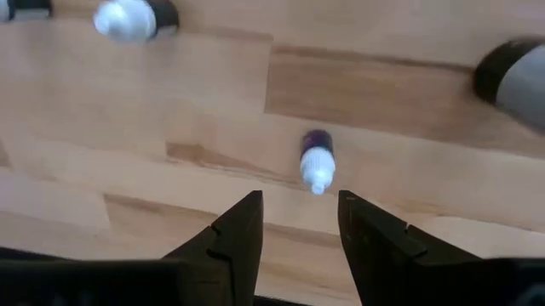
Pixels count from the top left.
In a mirror-image copy of the picture, is the small bottle near (317, 155) farther left than the tiny white-capped bottle near (25, 13)? Return JSON. -> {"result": "yes"}
Would the tiny white-capped bottle near (25, 13) have to move leftward in the image to sit directly above or below the small bottle near (317, 155)? Return JSON. -> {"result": "no"}
To crop the small bottle near (317, 155) out of the photo while keeping the tiny white-capped bottle near (25, 13), which edge should you trim from: top or bottom? Return JSON. -> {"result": "bottom"}
Scanning the photo from top to bottom, which of the tiny white-capped bottle near (25, 13) or the small bottle near (317, 155) would you reach first? Return JSON. -> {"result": "the tiny white-capped bottle"}
